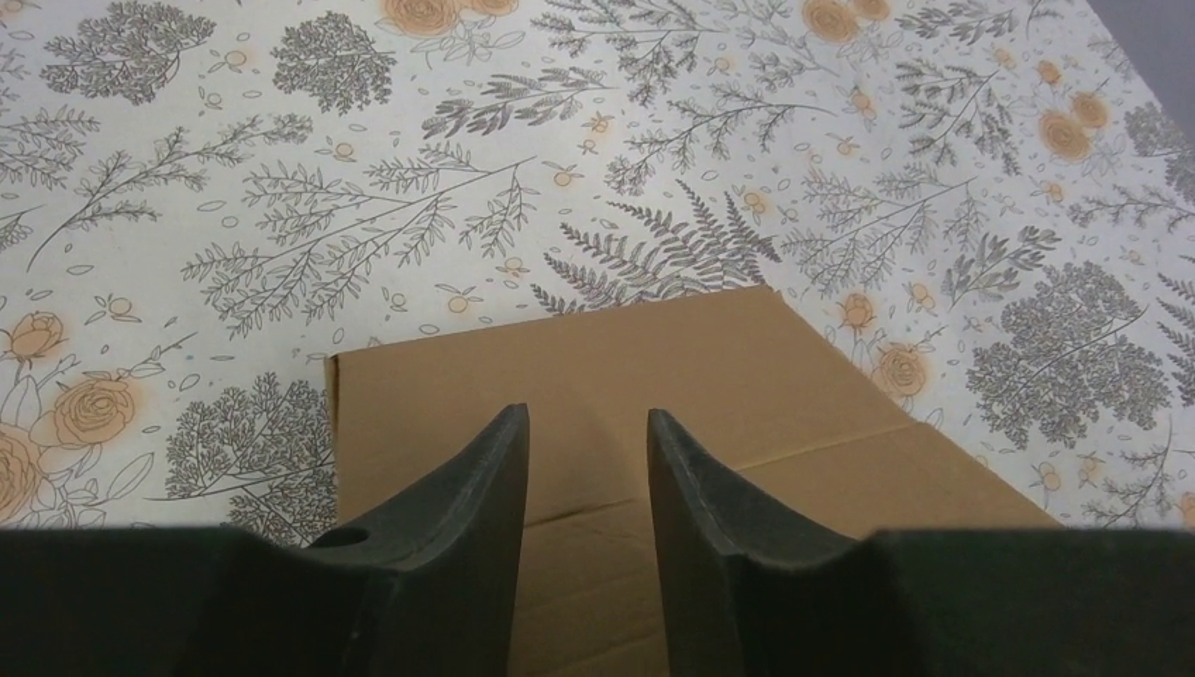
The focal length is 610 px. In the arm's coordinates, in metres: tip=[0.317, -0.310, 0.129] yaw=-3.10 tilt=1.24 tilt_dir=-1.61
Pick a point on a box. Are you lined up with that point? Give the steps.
Box: pixel (715, 358)
Where the gripper would land if lowered vertically: (566, 448)
Error right in the picture ≈ 0.058 m
Error up in the picture ≈ 0.039 m
Picture right, in the arm's axes = (cos(yaw), sin(yaw)) = (cos(-3.10), sin(-3.10)) = (-0.999, -0.042)
Picture up, in the arm's axes = (-sin(yaw), cos(yaw)) = (0.042, -0.999)
Move = error right × picture right + error up × picture up = 0.058 × (-0.999, -0.042) + 0.039 × (0.042, -0.999) = (-0.056, -0.041) m
Goal = tip + move = (0.317, -0.310) + (-0.056, -0.041) = (0.261, -0.351) m
Length of the move = √((-0.056)² + (-0.041)²) = 0.069 m
Lined up (within 0.02 m)? 0.069 ≥ 0.02, so no
